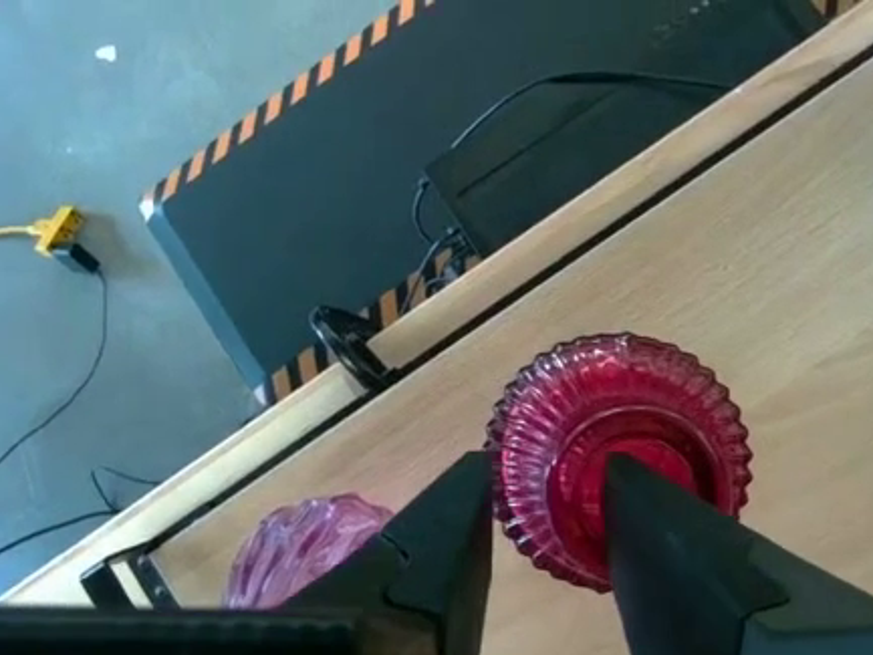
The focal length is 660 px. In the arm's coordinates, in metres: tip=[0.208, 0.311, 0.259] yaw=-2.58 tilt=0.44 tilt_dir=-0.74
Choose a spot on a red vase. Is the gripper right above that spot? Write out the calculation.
Red vase: pixel (569, 416)
Spot straight below the gripper: (556, 482)
Gap right in the picture ≈ 0.002 m
Gap up in the picture ≈ 0.011 m
Picture right, in the arm's axes = (cos(yaw), sin(yaw)) = (cos(-2.58), sin(-2.58)) = (-0.846, -0.533)
Picture up, in the arm's axes = (-sin(yaw), cos(yaw)) = (0.533, -0.846)
Move = gap right × picture right + gap up × picture up = 0.002 × (-0.846, -0.533) + 0.011 × (0.533, -0.846) = (0.004, -0.010) m
Target = tip + move = (0.208, 0.311) + (0.004, -0.010) = (0.212, 0.301) m
Distance to move = √(0.004² + (-0.010)²) = 0.011 m
Lined up (within 0.02 m)? 0.011 < 0.02, so yes
